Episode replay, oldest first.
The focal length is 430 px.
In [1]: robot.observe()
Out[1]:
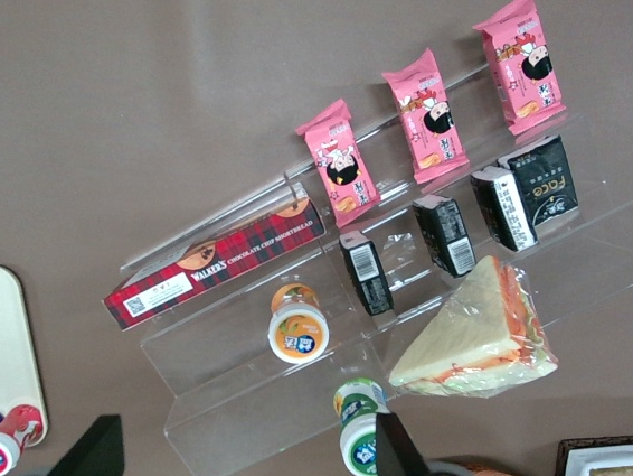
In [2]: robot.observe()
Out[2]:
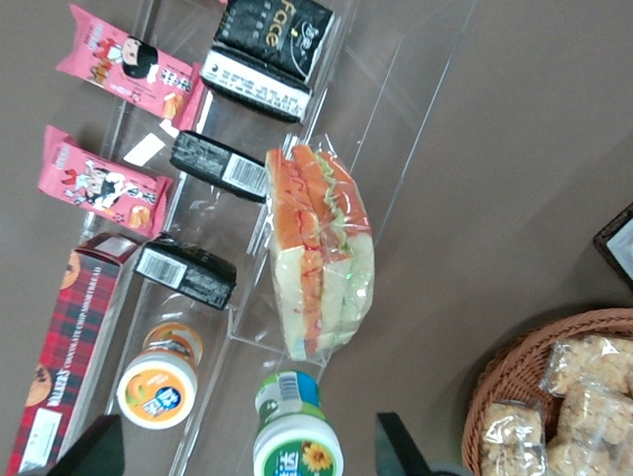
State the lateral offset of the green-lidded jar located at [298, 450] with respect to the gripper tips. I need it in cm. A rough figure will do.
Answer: About 2 cm right, I think.
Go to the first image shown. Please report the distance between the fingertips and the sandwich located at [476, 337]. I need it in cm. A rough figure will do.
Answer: That's about 24 cm.
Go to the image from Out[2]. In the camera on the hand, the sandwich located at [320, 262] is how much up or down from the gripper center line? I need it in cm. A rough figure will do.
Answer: Should be 5 cm up.
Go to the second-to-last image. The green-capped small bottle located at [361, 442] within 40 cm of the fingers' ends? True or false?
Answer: true
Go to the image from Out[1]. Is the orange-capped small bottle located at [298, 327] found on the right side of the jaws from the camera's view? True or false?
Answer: true
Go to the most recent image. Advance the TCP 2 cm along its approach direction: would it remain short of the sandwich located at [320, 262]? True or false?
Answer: true
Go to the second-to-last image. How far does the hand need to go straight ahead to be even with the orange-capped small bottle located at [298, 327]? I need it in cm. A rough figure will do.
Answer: Around 23 cm forward.
